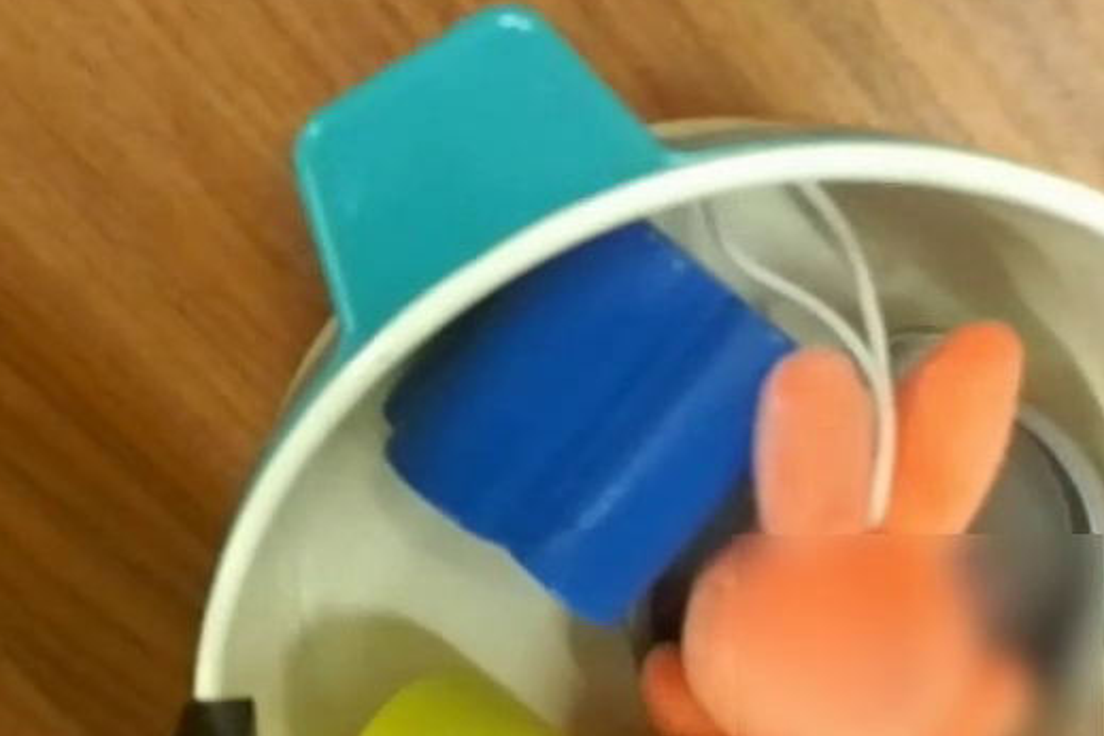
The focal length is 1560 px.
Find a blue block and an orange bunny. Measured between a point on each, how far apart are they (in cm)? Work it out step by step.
Blue block: pixel (573, 409), depth ≈ 17.0 cm
Orange bunny: pixel (839, 703), depth ≈ 18.2 cm
Offset in the image plane ≈ 4.6 cm
Depth offset = 18.2 − 17.0 = 1.2 cm
Straight-line distance = √(offset in the image plane² + depth offset²) = √(4.6² + 1.2²) = 4.8 cm
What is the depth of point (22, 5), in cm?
19.7
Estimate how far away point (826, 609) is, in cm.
18.0
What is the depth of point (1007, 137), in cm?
20.4
